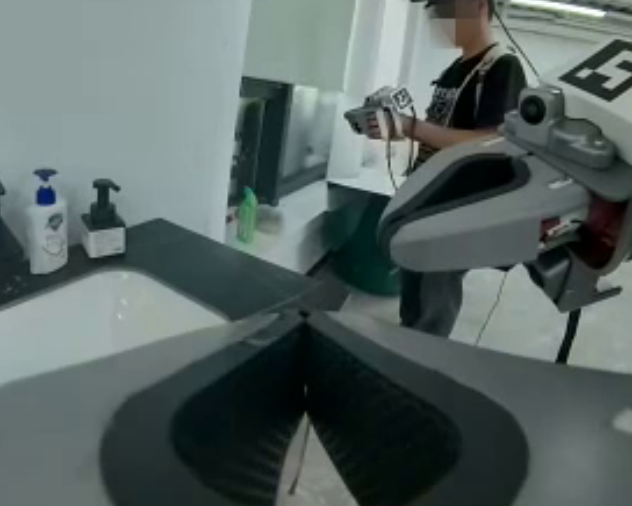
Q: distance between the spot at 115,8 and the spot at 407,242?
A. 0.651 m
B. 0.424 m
A. 0.651 m
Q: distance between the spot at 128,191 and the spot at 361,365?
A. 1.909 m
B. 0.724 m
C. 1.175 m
B. 0.724 m
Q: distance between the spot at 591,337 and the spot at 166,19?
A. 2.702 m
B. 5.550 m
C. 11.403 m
A. 2.702 m
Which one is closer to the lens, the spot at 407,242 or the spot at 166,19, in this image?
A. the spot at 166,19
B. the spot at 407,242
B. the spot at 407,242
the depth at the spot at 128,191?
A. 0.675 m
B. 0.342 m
A. 0.675 m
